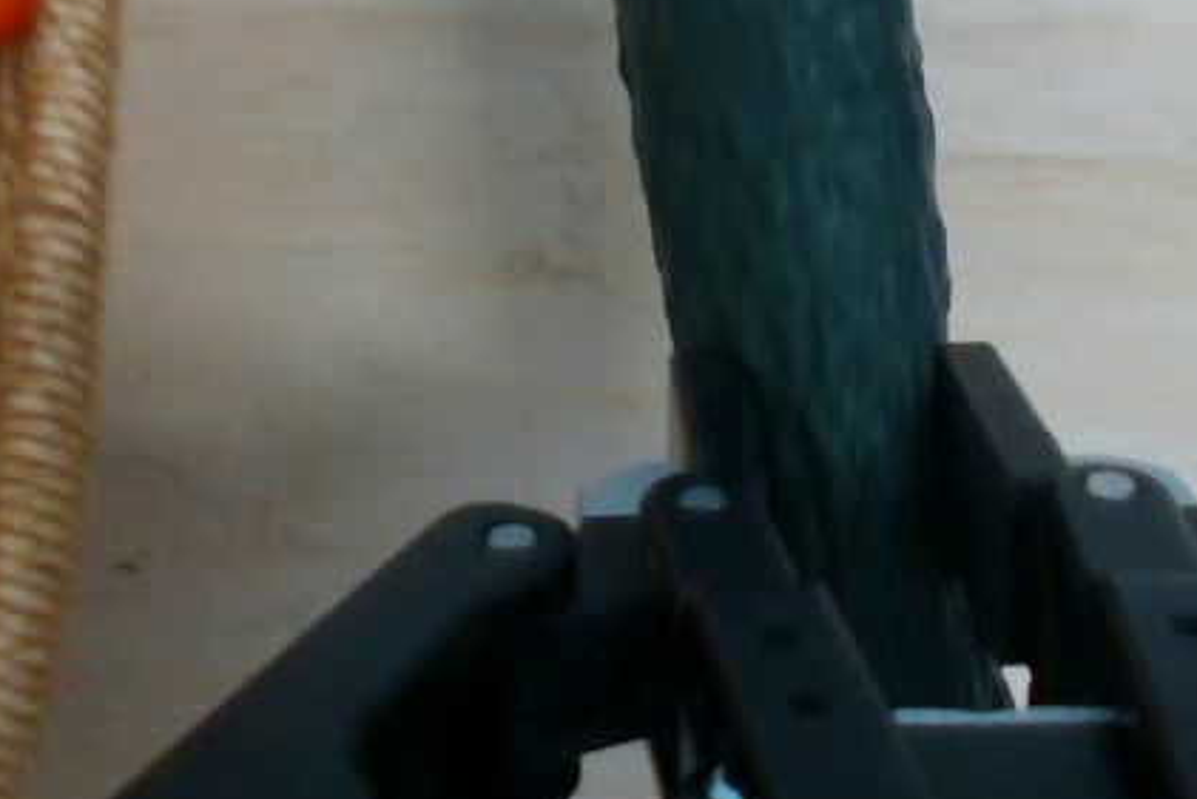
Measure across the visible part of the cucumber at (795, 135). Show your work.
Physical size ≈ 3.4 cm
Endpoints: (638, 157), (931, 117)
Size in the image = √((931 − 638)² + (157 − 117)²) = 296 px
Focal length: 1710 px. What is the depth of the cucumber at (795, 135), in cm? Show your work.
Depth = focal length × physical size ÷ size in the image = 1710 × 3.4 ÷ 296 = 19.6 cm
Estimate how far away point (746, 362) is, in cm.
18.9
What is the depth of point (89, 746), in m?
0.27
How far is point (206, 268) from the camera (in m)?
0.29
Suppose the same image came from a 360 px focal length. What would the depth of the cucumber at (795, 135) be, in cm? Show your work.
Depth = focal length × physical size ÷ size in the image = 360 × 3.4 ÷ 296 = 4.1 cm
